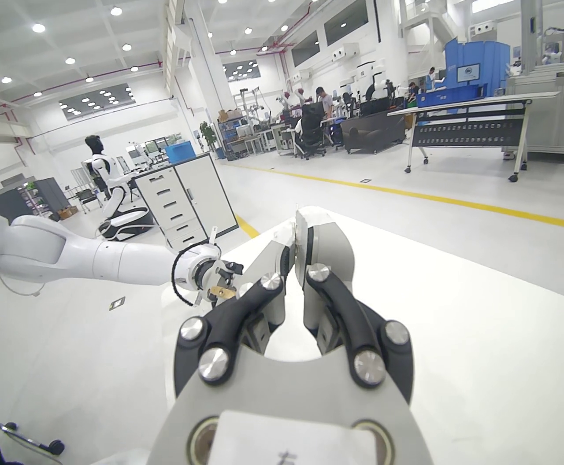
Prompt: Looking at this photo, is the spot at pixel (354, 108) or the spot at pixel (481, 397) farther from where the picture was taken? Answer in JSON.
Response: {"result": "spot at pixel (354, 108)"}

Prompt: Under 0.84 m from the camera, the spot at pixel (432, 207)? Answer in JSON.
Response: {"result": false}

Prompt: Is the spot at pixel (80, 37) in front of the spot at pixel (464, 182), as seen from the camera? Answer in JSON.
Response: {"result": false}

Prompt: Say how far the spot at pixel (432, 207) is from the spot at pixel (384, 82). Report lengths in m. Answer in JSON.
Response: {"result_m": 2.76}

Prompt: The spot at pixel (384, 82) or the spot at pixel (124, 388): which one is farther away from the camera? Answer in JSON.
Response: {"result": "spot at pixel (384, 82)"}

